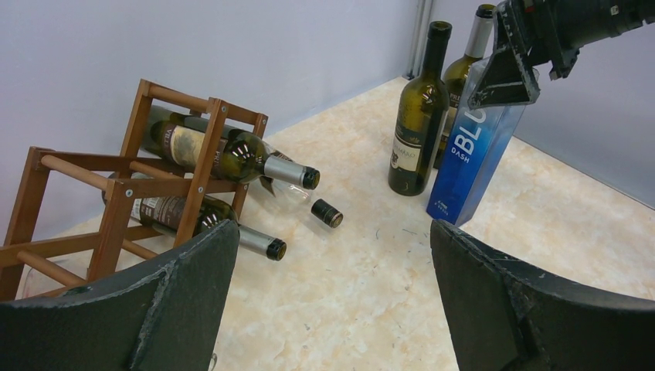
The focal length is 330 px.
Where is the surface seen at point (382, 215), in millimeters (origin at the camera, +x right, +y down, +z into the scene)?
(87, 52, 585)

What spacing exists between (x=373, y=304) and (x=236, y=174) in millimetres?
264

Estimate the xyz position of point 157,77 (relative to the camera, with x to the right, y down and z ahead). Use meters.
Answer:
(-0.291, -0.178, 0.548)

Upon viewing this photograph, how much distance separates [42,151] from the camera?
340 millimetres

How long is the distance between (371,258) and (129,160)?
0.373m

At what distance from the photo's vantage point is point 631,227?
1.845 ft

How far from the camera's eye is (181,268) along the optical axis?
0.093m

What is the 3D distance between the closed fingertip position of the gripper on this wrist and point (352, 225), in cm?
42.5

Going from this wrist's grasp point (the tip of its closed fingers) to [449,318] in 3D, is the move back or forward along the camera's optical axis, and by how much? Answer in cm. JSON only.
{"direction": "back", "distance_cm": 2.4}

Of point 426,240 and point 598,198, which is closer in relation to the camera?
point 426,240

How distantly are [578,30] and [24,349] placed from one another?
0.409 meters

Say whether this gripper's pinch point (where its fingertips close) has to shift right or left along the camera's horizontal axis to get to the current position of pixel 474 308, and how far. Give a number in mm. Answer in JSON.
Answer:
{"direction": "right", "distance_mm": 44}

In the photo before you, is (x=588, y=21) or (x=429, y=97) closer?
(x=588, y=21)

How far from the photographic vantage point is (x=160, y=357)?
0.271 ft

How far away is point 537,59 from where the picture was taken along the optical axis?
0.329 metres

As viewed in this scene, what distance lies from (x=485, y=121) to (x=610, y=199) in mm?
393

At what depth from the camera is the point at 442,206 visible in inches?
21.62

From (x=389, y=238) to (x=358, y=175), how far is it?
0.154 metres

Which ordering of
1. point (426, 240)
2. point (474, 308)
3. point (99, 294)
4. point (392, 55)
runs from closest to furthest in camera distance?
point (99, 294), point (474, 308), point (426, 240), point (392, 55)

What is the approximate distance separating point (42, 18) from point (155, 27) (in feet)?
0.438

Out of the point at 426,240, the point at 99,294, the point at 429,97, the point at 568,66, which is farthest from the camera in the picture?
the point at 426,240

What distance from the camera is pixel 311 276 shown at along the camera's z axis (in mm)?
505

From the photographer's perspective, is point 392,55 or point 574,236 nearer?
point 574,236

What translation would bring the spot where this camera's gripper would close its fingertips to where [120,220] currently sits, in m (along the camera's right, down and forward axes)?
(-0.204, 0.014, 0.169)

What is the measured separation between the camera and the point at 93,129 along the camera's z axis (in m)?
0.530

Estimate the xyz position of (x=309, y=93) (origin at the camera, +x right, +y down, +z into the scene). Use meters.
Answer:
(-0.055, -0.214, 0.774)

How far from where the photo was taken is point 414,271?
51.0 centimetres
